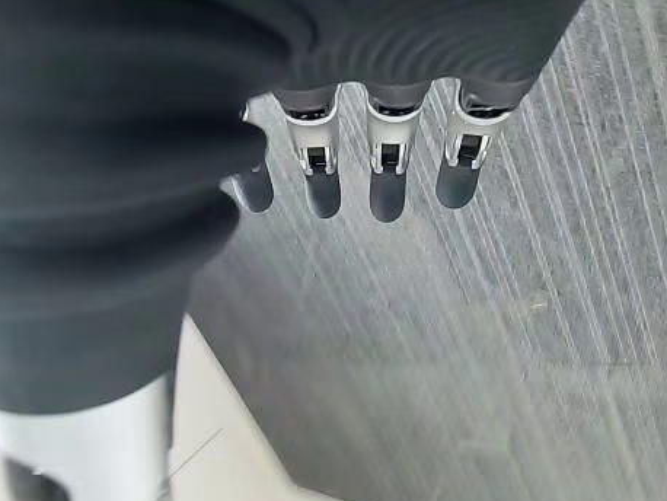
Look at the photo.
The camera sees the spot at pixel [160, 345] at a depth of 67 mm.
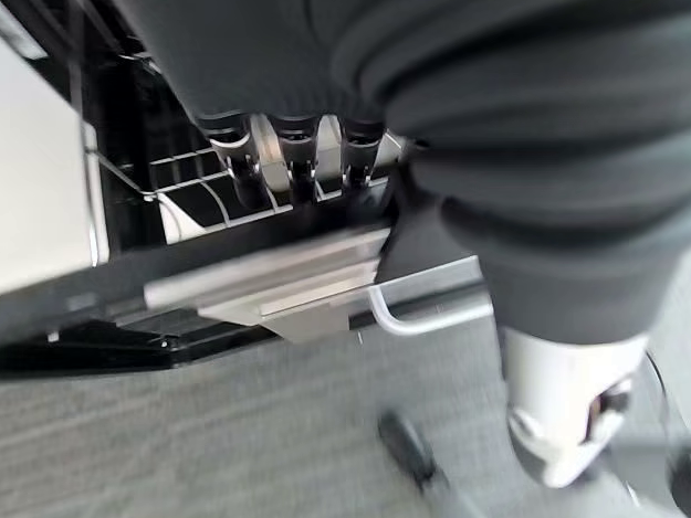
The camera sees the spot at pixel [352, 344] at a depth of 726 mm.
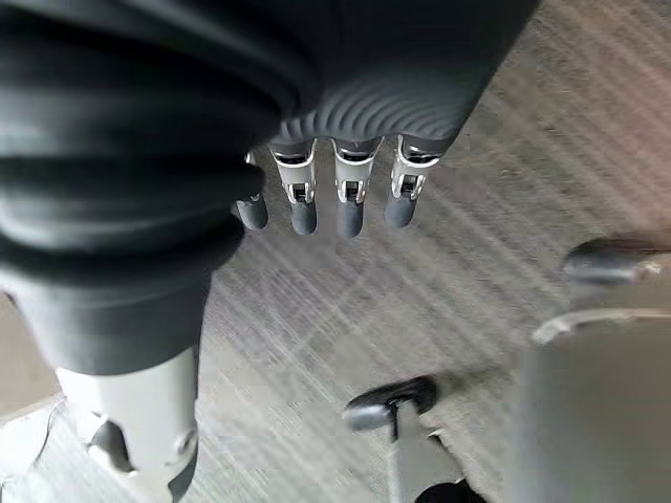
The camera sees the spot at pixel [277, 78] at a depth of 58 mm.
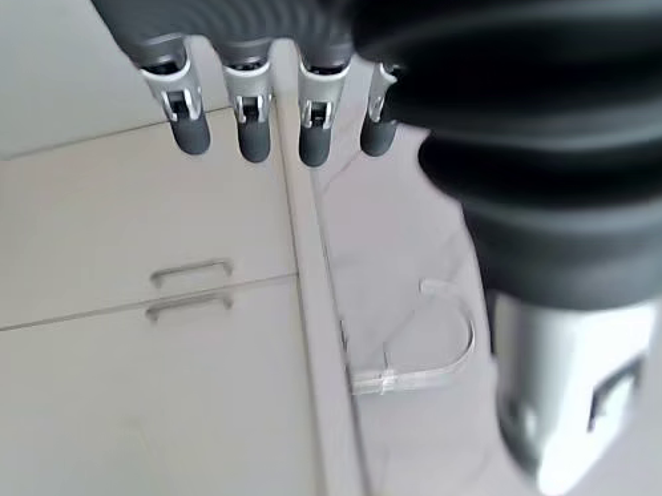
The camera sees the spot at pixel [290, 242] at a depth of 707 mm.
